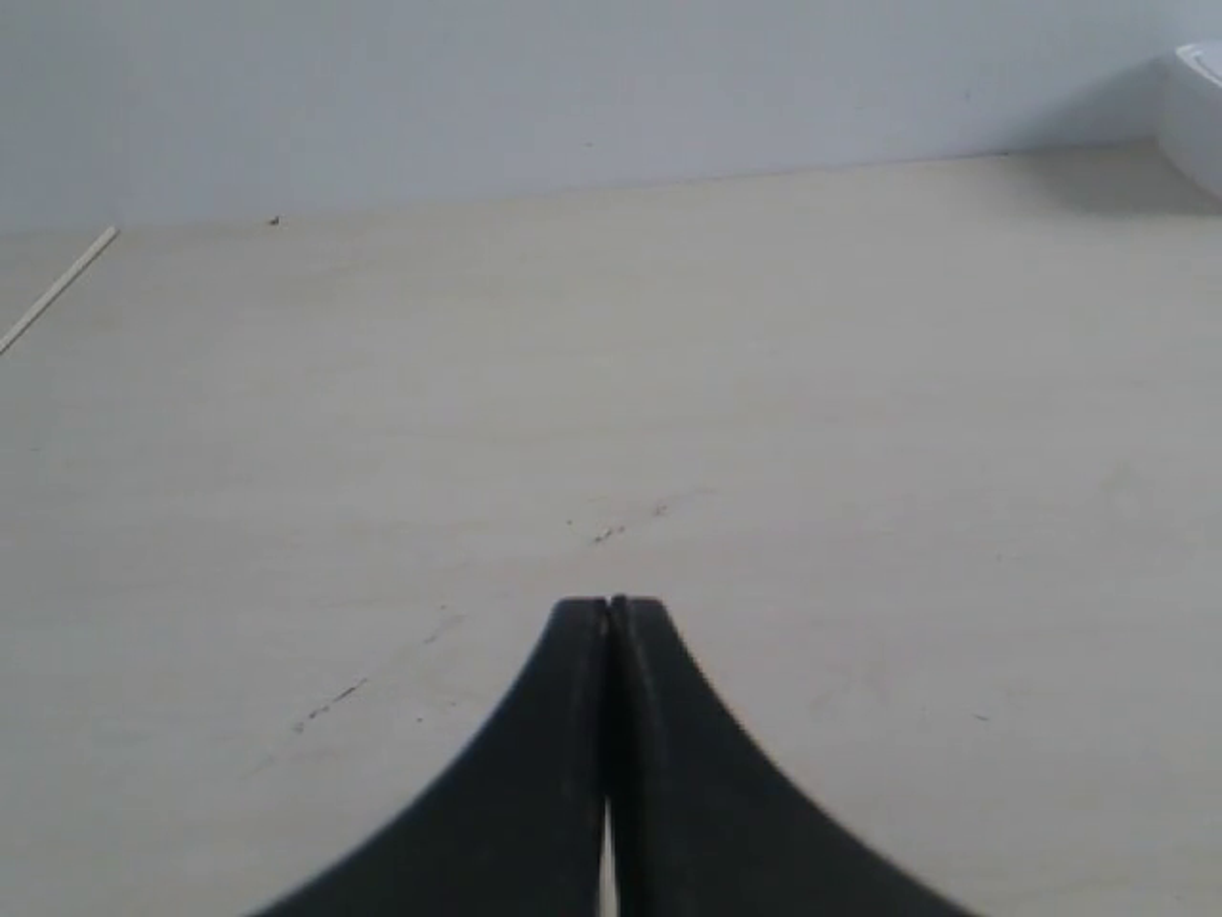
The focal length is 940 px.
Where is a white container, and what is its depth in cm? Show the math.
Position in the image: (1205, 113)
Endpoints: (1189, 44), (1189, 178)
Span in the image = 178 - 44 = 134 px
Actual span ≈ 8.5 cm
Depth = focal length · actual span / span in the image = 940 · 8.5 / 134 = 59.6 cm
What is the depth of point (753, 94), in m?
0.635
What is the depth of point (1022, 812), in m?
0.272
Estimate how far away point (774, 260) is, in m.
0.564
